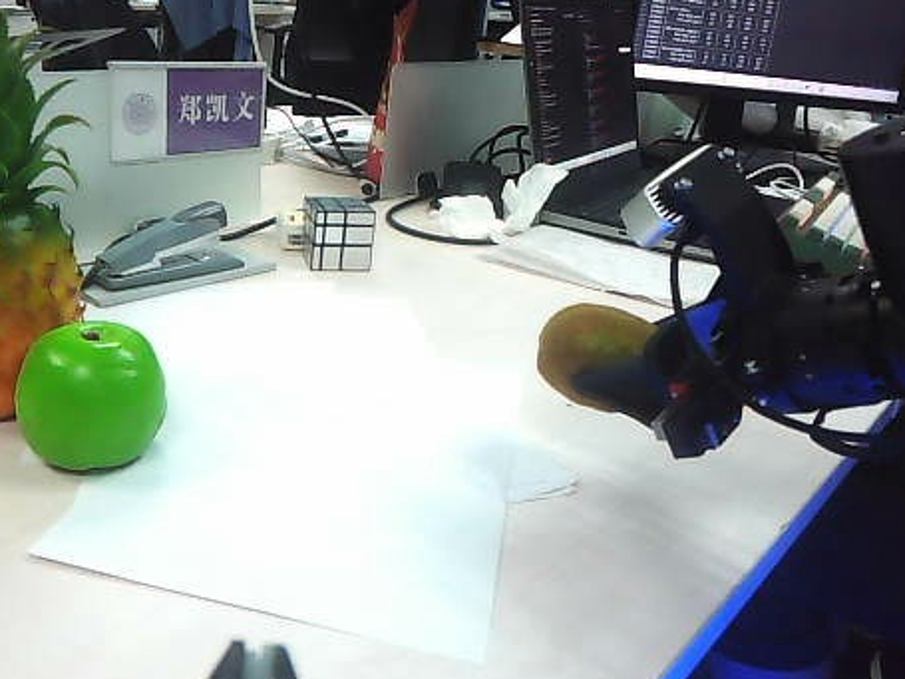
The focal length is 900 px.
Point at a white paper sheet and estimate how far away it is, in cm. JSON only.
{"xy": [303, 492], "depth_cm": 47.7}
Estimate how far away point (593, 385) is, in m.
0.476
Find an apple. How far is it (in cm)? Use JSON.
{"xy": [92, 379], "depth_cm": 46.1}
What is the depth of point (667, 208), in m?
0.411
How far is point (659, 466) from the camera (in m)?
0.537
